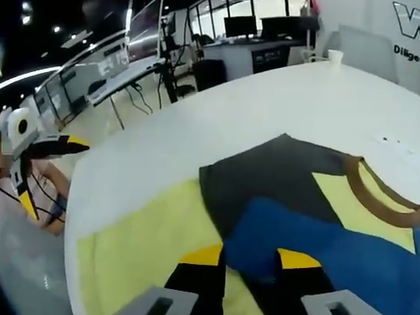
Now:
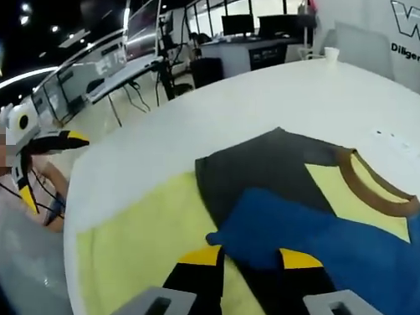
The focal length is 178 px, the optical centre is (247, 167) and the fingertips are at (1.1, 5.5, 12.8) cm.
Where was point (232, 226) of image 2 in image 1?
[237, 234]
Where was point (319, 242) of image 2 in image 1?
[325, 254]
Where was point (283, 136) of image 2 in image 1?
[289, 143]
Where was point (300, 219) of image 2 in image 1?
[307, 231]
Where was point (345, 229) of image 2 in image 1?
[352, 241]
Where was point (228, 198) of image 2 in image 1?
[233, 208]
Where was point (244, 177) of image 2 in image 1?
[250, 183]
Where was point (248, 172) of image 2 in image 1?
[253, 180]
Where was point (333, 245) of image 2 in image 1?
[339, 258]
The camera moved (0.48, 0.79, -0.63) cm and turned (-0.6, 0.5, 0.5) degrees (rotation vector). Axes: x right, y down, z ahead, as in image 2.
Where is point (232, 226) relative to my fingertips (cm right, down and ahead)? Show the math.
Match in image 1: (237, 234)
Lens distortion: small
Without the rotation = (237, 234) rotated by (0.6, -0.5, -0.5) degrees = (236, 232)
Parallax in y = 232 − 226 = 6 px, too small to triangulate
Depth ≈ 17.0 cm
Right of the camera ≈ -1.4 cm
Down from the camera ≈ 5.9 cm
Offset = (right, down, depth) − fingertips = (-1.4, 5.9, 17.0) − (1.1, 5.5, 12.8) = (-2.5, 0.4, 4.2) cm
Would closing now pinch that exact spot? no
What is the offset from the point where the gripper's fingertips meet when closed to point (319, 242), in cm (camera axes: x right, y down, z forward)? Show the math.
Match in image 1: (325, 254)
Lens distortion: too large to triangulate
Depth ≈ 14.4 cm
Right of the camera ≈ 6.7 cm
Down from the camera ≈ 7.0 cm
Offset = (right, down, depth) − fingertips = (6.7, 7.0, 14.4) − (1.1, 5.5, 12.8) = (5.6, 1.5, 1.6) cm
Would closing now pinch that exact spot? no
